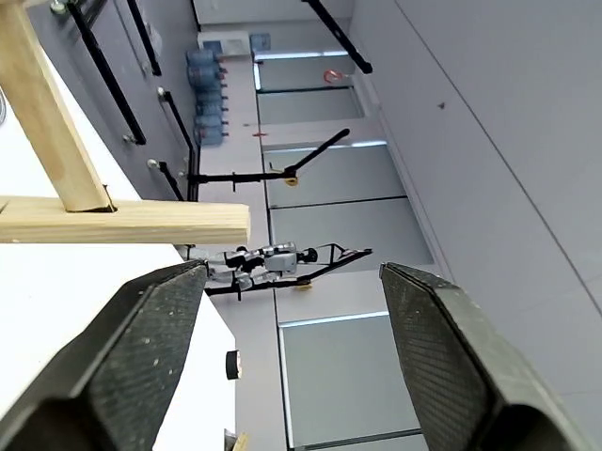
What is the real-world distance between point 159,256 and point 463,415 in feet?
2.135

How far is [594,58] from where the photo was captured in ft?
4.792

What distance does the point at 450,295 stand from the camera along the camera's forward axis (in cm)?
6.9

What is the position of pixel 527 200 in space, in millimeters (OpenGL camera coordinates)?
(1542, 309, -1951)

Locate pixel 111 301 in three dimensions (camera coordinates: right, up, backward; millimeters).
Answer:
(-45, -13, -68)

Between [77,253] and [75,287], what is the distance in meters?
0.044

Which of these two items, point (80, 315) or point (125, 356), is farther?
point (80, 315)

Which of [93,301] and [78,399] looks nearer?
[78,399]

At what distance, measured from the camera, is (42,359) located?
299mm

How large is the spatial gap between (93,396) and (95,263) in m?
0.430

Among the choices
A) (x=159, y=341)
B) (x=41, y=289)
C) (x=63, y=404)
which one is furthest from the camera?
(x=41, y=289)

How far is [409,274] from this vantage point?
0.084 metres

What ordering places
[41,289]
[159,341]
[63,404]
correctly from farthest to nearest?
[41,289]
[159,341]
[63,404]

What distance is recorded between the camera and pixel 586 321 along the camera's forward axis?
1638 mm

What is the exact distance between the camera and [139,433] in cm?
7.0

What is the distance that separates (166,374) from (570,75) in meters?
2.412

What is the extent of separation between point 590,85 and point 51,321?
238.3 centimetres

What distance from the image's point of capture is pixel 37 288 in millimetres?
302

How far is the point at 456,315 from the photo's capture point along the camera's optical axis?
6.4cm

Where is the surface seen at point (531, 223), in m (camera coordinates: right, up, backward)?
(1.559, 0.154, -1.932)

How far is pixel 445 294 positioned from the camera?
6.9 centimetres
